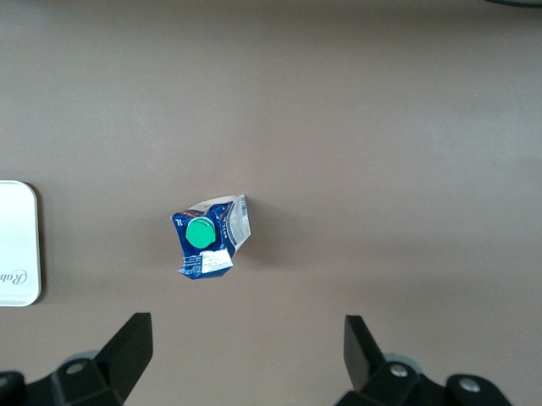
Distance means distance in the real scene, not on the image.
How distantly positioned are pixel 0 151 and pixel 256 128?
436 millimetres

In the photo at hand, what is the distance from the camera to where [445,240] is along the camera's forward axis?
54.7 centimetres

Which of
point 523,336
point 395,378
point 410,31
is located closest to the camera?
point 395,378

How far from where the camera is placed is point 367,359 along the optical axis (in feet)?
0.37

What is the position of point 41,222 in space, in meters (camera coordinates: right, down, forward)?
(-0.398, 0.032, 0.559)

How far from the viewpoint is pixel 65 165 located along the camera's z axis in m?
0.55

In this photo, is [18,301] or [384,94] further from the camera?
[18,301]

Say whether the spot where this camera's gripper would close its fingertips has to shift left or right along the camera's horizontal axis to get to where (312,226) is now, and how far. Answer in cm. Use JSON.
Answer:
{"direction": "right", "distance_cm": 7.7}

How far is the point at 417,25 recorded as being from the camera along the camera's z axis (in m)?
0.52

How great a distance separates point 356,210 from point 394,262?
11.1 cm

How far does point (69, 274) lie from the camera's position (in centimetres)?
56.6

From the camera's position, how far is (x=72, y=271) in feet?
1.85

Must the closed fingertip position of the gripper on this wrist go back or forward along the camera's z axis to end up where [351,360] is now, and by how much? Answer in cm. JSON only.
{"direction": "back", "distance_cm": 2.7}

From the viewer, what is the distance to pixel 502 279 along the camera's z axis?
550 mm

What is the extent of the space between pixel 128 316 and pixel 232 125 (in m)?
0.38

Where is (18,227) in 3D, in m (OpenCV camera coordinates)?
(-0.436, 0.041, 0.555)

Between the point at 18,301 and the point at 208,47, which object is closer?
the point at 208,47

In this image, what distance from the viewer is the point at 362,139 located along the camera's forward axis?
0.54 m

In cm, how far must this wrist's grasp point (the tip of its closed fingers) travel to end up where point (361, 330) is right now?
5.8

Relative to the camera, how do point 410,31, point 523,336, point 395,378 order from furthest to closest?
point 523,336, point 410,31, point 395,378

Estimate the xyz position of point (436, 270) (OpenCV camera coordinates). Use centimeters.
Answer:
(27.7, 11.2, 55.1)

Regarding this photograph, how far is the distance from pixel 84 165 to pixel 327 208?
416mm

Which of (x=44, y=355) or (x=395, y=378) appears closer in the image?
(x=395, y=378)

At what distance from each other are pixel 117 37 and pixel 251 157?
0.29 meters

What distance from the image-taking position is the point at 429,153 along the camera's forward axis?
1.757 ft

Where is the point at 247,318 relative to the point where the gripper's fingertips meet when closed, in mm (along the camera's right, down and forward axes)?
(-33, 138, 402)

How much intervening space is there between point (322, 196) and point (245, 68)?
24.5cm
